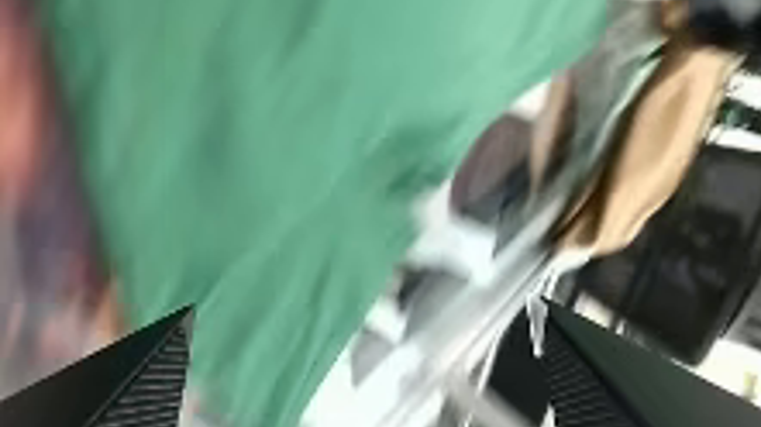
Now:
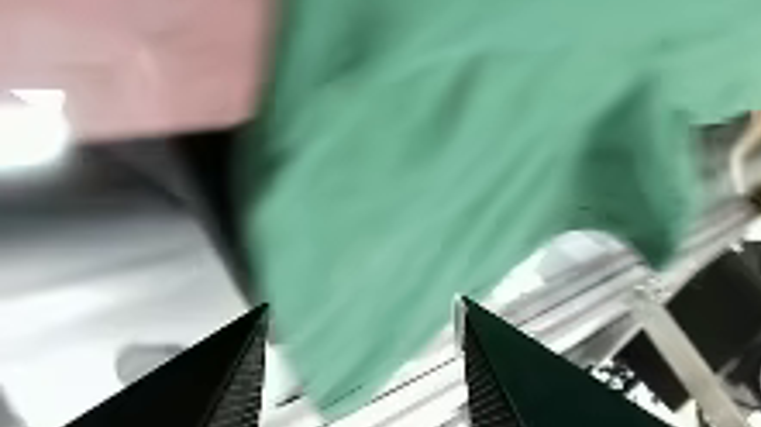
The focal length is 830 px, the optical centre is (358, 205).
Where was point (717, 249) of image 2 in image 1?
[520, 309]
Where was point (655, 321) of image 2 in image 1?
[471, 406]
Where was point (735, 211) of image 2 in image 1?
[530, 266]
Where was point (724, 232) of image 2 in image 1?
[523, 291]
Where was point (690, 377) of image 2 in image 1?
out of view
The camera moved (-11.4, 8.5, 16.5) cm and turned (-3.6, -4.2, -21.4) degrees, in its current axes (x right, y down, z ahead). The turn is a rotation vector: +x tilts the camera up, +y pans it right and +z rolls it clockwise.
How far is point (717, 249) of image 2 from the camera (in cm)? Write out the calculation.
In image 1: (520, 309)
Lens distortion: small
Corrected for the turn = (520, 309) rotated by (3.6, 4.2, 21.4) degrees = (541, 322)
Parallax in x = 541 - 717 = -176 px
Pixels from centre = 541 - 358 = 183 px
Depth = (focal length * move right - pixels from centre * move ahead) / parallax = (830 * (-11.4) - 183 * 16.5) / (-176) = (-9462 - 3019.5) / (-176) = -12481.5 / (-176) = 70.9 cm
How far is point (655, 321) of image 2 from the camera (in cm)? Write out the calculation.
In image 1: (471, 406)
Lens distortion: small
Corrected for the turn = (471, 406) rotated by (3.6, 4.2, 21.4) degrees = (459, 393)
Parallax in x = 459 - 655 = -196 px
Pixels from centre = 459 - 358 = 101 px
Depth = (focal length * move right - pixels from centre * move ahead) / parallax = (830 * (-11.4) - 101 * 16.5) / (-196) = (-9462 - 1666.5) / (-196) = -11128.5 / (-196) = 56.8 cm
